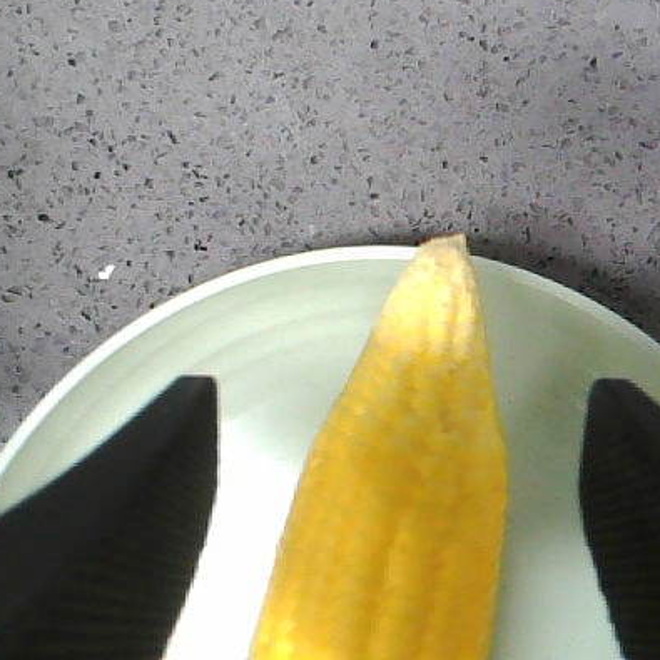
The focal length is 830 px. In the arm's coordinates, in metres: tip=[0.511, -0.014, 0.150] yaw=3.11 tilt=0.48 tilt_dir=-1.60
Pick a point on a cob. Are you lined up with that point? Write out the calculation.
Cob: at (410, 493)
Going straight down, the gripper lands at: (404, 418)
Offset right in the image ≈ 0.000 m
Offset up in the image ≈ -0.012 m
Image right, in the arm's axes = (cos(yaw), sin(yaw)) = (cos(3.11), sin(3.11)) = (-1.000, 0.032)
Image up, in the arm's axes = (-sin(yaw), cos(yaw)) = (-0.032, -1.000)
Move = offset right × image right + offset up × image up = 0.000 × (-1.000, 0.032) + (-0.012) × (-0.032, -1.000) = (0.000, 0.012) m
Goal = tip + move = (0.511, -0.014) + (0.000, 0.012) = (0.511, -0.002) m
Distance to move = √(0.000² + 0.012²) = 0.012 m
Lined up (within 0.02 m)? 0.012 < 0.02, so yes
